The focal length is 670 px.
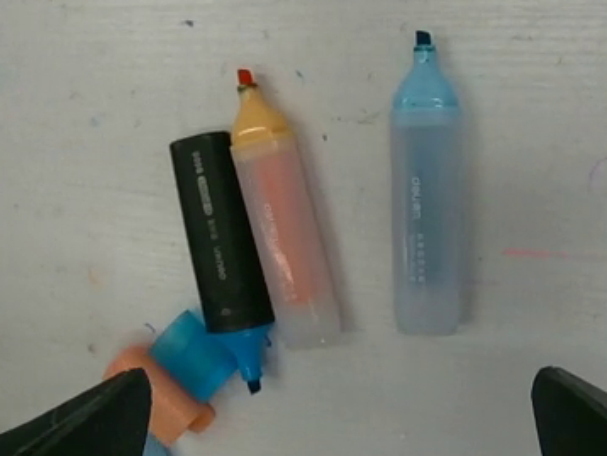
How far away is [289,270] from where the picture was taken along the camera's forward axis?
238 mm

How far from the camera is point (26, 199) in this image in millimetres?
285

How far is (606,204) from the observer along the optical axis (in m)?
0.215

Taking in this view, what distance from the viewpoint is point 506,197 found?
0.225 m

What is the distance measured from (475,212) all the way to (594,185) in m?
0.040

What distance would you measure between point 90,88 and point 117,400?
0.557ft

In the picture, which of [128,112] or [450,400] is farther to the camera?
[128,112]

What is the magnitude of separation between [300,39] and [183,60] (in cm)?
4.6

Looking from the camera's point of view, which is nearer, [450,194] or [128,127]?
[450,194]

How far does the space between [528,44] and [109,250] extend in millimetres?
177

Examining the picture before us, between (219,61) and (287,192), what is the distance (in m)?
0.056

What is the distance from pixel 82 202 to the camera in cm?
27.7

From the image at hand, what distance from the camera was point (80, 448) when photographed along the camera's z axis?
0.370ft

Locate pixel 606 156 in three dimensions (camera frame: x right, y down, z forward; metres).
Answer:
(0.099, -0.023, 0.213)

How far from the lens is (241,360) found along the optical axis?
250mm

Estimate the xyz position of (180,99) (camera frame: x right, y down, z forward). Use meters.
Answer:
(-0.046, -0.048, 0.256)

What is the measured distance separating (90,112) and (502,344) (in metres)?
0.181

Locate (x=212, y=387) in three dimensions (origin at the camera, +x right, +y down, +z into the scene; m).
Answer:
(-0.035, 0.061, 0.256)

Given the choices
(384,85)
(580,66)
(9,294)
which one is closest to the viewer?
(580,66)

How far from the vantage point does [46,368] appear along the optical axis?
0.295 metres

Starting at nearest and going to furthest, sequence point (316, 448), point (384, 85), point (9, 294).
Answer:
1. point (384, 85)
2. point (316, 448)
3. point (9, 294)

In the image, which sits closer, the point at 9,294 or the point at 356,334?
the point at 356,334

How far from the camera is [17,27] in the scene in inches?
10.76
